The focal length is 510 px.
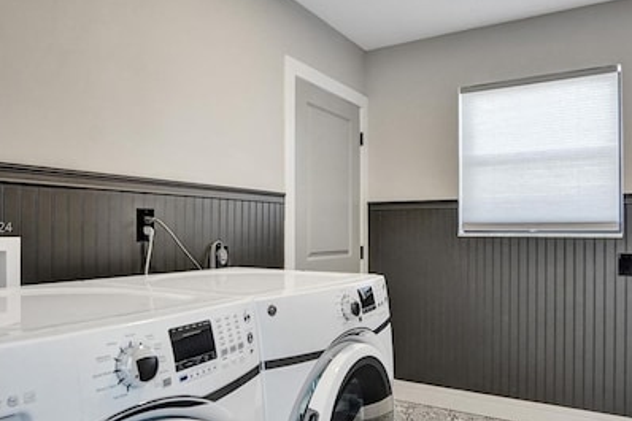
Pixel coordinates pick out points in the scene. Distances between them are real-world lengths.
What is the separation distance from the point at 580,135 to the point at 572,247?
0.59m

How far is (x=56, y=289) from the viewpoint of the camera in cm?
127

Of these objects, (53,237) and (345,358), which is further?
(53,237)

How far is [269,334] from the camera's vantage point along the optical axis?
1093mm

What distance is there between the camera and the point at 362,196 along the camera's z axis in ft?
11.2

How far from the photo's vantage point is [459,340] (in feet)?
10.1

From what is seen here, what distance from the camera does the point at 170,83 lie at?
6.53 feet

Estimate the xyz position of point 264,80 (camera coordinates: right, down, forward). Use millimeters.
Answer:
(-247, -622, 2498)

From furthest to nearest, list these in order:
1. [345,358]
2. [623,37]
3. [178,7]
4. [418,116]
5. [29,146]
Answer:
[418,116] > [623,37] > [178,7] > [29,146] > [345,358]

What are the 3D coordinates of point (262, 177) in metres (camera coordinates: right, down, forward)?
(-0.25, -0.16, 2.47)

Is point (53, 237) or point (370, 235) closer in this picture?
point (53, 237)

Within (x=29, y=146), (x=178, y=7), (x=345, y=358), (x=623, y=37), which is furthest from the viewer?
(x=623, y=37)

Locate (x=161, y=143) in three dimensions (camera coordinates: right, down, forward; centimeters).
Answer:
(-58, -25, 194)

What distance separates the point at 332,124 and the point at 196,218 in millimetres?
1292

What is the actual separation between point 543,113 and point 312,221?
1379mm

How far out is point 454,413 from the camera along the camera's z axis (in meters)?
2.98

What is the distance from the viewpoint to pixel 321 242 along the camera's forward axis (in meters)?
2.94

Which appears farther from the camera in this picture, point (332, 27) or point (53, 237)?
point (332, 27)

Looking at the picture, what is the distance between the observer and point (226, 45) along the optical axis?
2277 millimetres

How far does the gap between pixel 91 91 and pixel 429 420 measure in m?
2.39

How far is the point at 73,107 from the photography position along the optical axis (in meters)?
1.64

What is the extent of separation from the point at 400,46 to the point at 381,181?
0.88 metres

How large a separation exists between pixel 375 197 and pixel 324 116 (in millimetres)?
711
